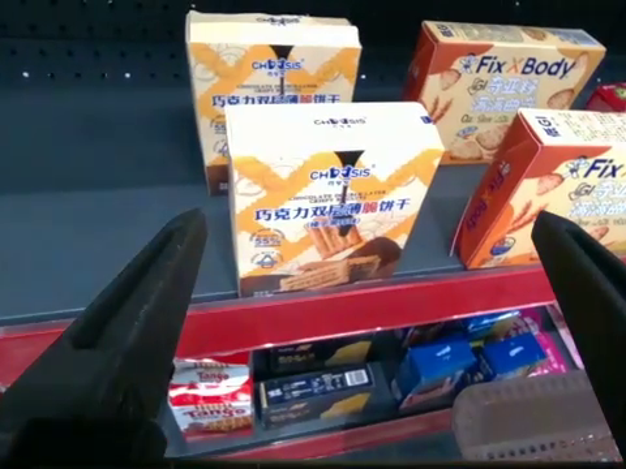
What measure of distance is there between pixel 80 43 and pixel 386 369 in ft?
2.04

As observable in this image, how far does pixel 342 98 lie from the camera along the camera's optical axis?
0.33 metres

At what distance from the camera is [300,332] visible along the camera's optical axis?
1.110 ft

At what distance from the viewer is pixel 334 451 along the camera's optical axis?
2.187 ft

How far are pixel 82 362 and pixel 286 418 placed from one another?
1.996 ft

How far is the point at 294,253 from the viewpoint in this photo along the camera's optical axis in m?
0.28

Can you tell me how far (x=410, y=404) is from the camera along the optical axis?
2.195 ft

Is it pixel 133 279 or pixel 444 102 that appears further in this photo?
pixel 444 102

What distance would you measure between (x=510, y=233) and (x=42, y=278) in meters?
0.35

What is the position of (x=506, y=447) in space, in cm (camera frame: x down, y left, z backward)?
(17.6, -16.0, -33.8)

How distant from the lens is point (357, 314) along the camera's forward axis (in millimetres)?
340

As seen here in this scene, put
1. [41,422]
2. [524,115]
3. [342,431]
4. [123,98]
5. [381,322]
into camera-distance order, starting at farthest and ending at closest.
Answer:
[342,431] → [123,98] → [381,322] → [524,115] → [41,422]

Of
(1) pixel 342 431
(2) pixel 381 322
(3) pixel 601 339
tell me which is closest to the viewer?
(3) pixel 601 339

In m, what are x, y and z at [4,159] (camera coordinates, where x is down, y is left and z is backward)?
(-0.067, 0.273, -0.395)

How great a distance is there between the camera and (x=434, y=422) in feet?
2.26

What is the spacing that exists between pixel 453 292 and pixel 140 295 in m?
0.31

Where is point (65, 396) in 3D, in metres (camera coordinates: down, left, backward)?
(0.025, 0.038, -0.068)

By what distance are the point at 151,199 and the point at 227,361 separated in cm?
28.2

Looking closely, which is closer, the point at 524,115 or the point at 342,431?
the point at 524,115

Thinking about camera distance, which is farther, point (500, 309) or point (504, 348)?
point (504, 348)

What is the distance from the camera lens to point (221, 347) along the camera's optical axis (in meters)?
0.33

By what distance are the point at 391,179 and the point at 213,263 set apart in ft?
0.54

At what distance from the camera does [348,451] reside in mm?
672
